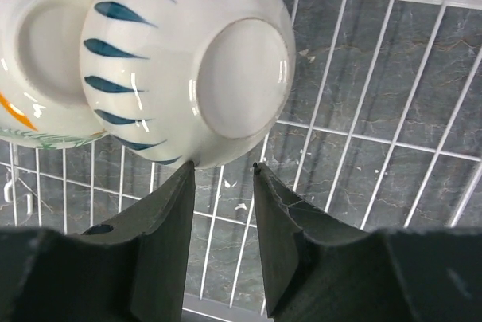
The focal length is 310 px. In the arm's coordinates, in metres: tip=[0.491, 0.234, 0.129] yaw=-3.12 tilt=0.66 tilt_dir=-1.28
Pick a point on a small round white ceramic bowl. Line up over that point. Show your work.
Small round white ceramic bowl: pixel (188, 49)
Spot straight below the gripper: (226, 168)
Gap right in the image ≈ -0.009 m
Gap up in the image ≈ 0.057 m
Image right, in the arm's axes = (cos(yaw), sin(yaw)) = (cos(-3.12), sin(-3.12)) = (-1.000, -0.022)
Image up, in the arm's axes = (-sin(yaw), cos(yaw)) = (0.022, -1.000)
Move = gap right × image right + gap up × image up = -0.009 × (-1.000, -0.022) + 0.057 × (0.022, -1.000) = (0.010, -0.057) m
Target = tip + move = (0.491, 0.234) + (0.010, -0.057) = (0.501, 0.177) m
Length of the move = √(0.010² + (-0.057)²) = 0.058 m
Already lined up (within 0.02 m)? 0.058 ≥ 0.02, so no
